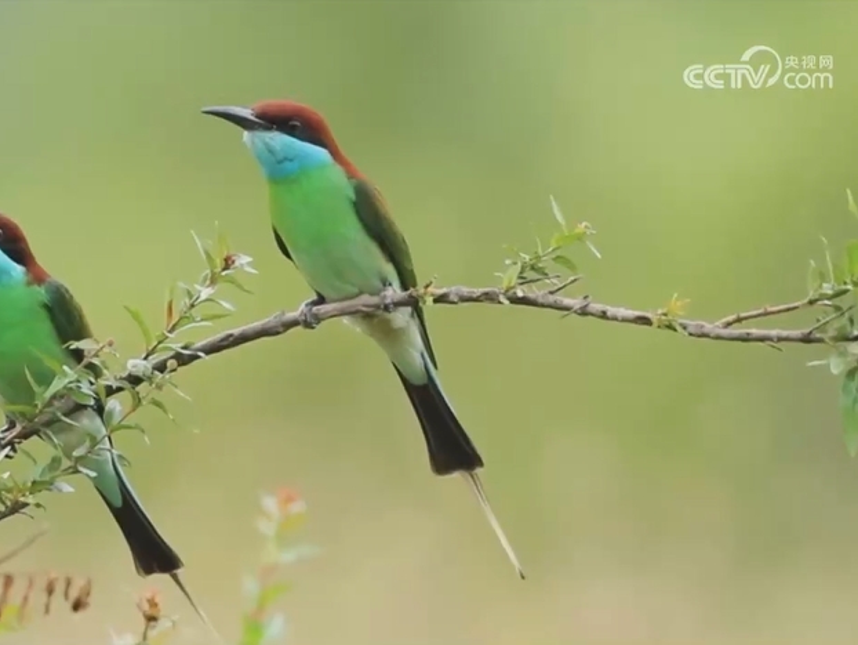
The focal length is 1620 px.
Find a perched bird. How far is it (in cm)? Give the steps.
Pixel: (352, 263)
Opposite edges: (265, 101), (522, 573)
Apparent size = √((522 − 265)² + (573 − 101)²) = 537 px
True size ≈ 25.1 cm
Distance from the camera = focal length × true size ÷ apparent size = 1620 × 25.1 ÷ 537 = 75.7 cm
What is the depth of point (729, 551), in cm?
77.0
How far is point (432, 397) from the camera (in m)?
0.78
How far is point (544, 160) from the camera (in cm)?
78.6
